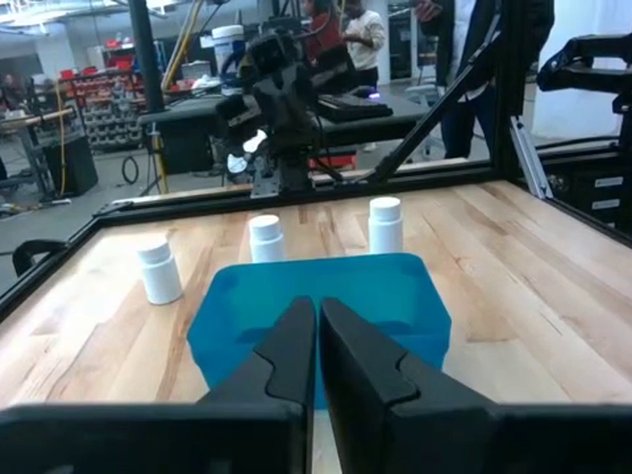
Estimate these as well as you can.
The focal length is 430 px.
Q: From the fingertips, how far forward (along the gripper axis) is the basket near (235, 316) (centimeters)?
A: About 24.7 centimeters, forward only.
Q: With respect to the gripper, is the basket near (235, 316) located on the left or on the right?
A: Left, that's it.
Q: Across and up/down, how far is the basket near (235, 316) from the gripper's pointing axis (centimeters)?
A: Move the gripper 5.0 centimeters to the left and 14.3 centimeters down.
